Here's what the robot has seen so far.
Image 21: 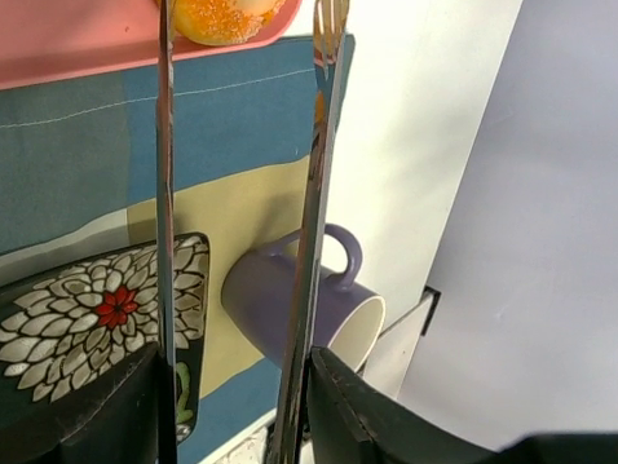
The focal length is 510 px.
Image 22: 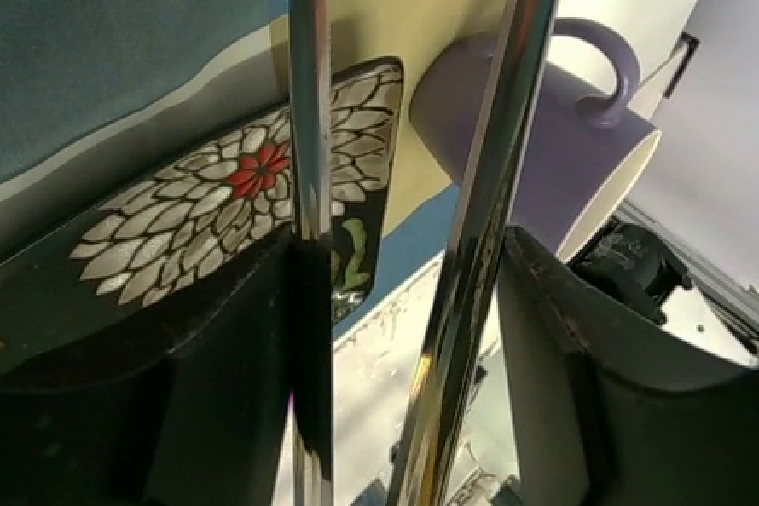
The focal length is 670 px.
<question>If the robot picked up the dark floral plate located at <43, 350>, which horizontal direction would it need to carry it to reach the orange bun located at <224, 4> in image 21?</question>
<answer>right</answer>
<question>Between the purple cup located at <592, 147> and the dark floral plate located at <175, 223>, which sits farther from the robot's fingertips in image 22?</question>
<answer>the purple cup</answer>
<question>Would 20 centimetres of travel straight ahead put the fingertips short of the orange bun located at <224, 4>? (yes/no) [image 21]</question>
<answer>no</answer>
